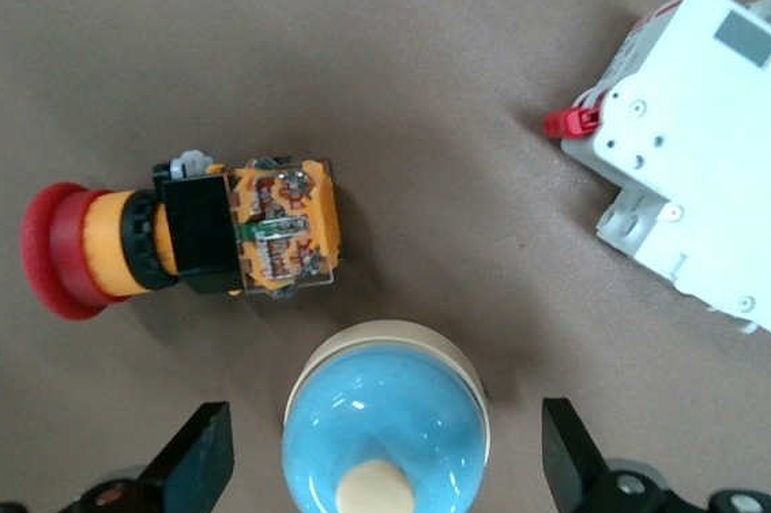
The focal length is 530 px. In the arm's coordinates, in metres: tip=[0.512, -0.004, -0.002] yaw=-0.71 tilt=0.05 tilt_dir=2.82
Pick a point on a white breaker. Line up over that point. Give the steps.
White breaker: pixel (715, 119)
Where the gripper would land: (386, 408)
Error right in the picture ≈ 0.081 m
Error up in the picture ≈ 0.087 m
Picture right, in the arm's axes = (cos(yaw), sin(yaw)) = (cos(-0.71), sin(-0.71)) = (0.758, -0.652)
Picture up, in the arm's axes = (-sin(yaw), cos(yaw)) = (0.652, 0.758)
Move = error right * picture right + error up * picture up = 0.081 * (0.758, -0.652) + 0.087 * (0.652, 0.758) = (0.118, 0.013) m
Goal = tip + move = (0.512, -0.004) + (0.118, 0.013) = (0.630, 0.009) m
Length of the move = sqrt(0.118^2 + 0.013^2) = 0.119 m
Lined up already (within 0.02 m)? 0.119 >= 0.02, so no
